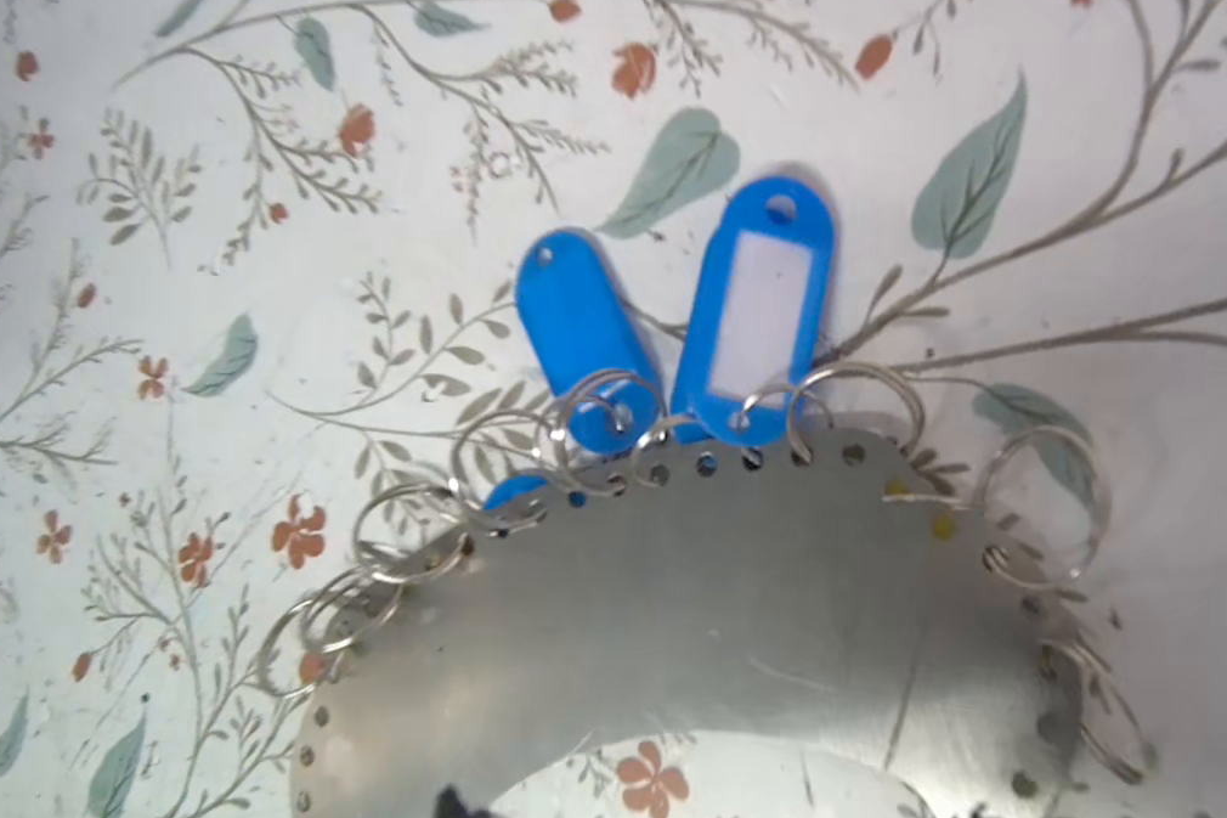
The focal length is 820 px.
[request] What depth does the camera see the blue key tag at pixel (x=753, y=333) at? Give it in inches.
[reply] 6.0in
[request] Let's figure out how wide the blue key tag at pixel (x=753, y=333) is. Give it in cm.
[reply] 2.5cm
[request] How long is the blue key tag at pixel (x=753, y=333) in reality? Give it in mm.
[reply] 49mm
